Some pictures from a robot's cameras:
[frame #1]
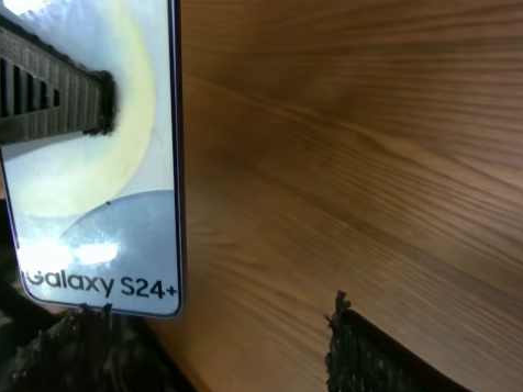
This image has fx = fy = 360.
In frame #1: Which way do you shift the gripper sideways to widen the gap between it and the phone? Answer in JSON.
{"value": "right"}
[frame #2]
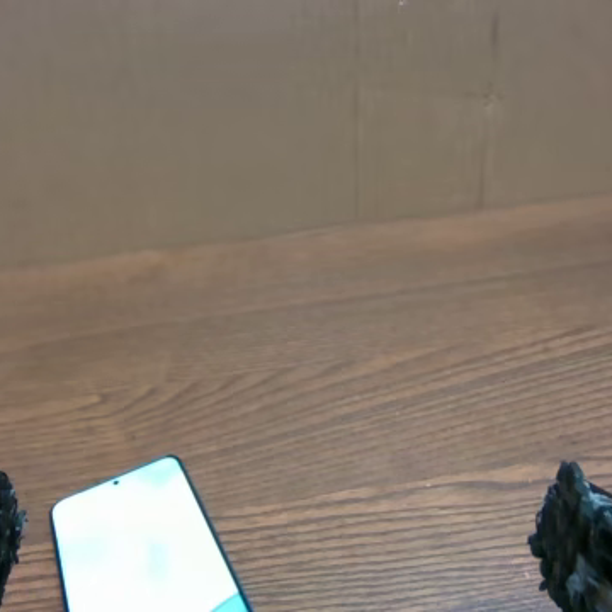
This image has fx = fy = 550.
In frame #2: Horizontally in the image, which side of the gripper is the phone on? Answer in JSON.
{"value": "left"}
